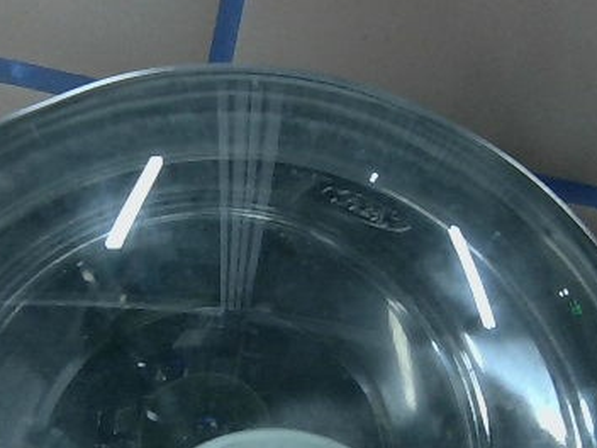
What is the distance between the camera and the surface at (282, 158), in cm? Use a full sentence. The surface at (282, 158) appears at a camera distance of 19.7 cm.
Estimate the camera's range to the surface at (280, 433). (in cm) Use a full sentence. Looking through the camera, the surface at (280, 433) is about 15.8 cm away.
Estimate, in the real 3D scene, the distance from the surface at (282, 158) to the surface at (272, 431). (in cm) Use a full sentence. The real-world distance between the surface at (282, 158) and the surface at (272, 431) is approximately 7.1 cm.
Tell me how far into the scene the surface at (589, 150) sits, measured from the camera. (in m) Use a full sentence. The surface at (589, 150) has a depth from the camera of 0.357 m.
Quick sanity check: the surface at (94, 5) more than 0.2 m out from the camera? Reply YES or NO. YES
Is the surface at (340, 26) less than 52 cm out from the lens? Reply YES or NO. YES
